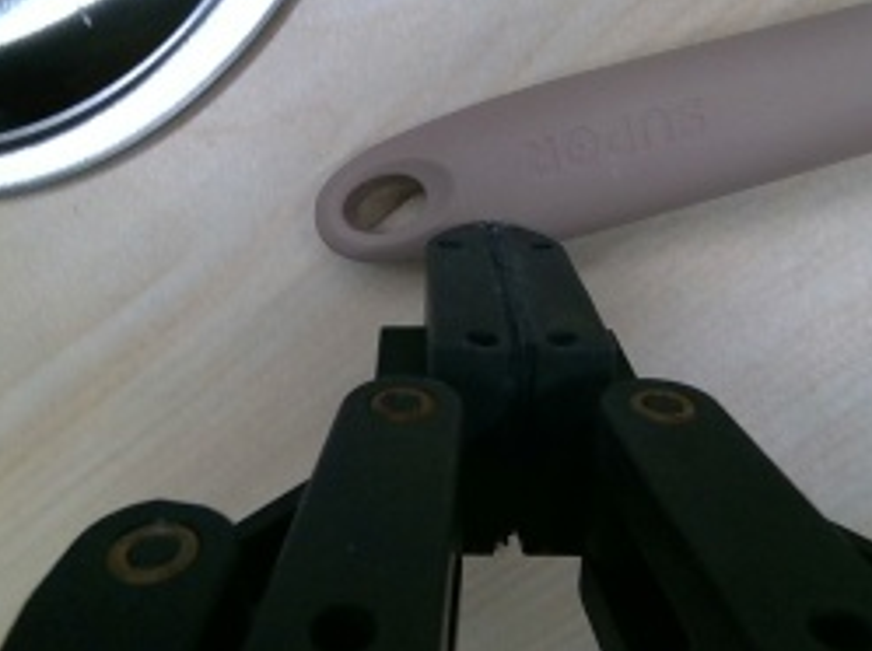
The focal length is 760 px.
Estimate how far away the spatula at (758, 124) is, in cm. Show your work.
Actual size ≈ 2.1 cm
Edges: (736, 37), (772, 180)
Size in the image = sqrt((772 - 736)^2 + (180 - 37)^2) = 147 px
Depth = focal length * actual size / size in the image = 760 * 2.1 / 147 = 10.9 cm
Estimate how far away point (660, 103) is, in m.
0.105
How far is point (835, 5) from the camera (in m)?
0.110
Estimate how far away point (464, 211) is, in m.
0.098
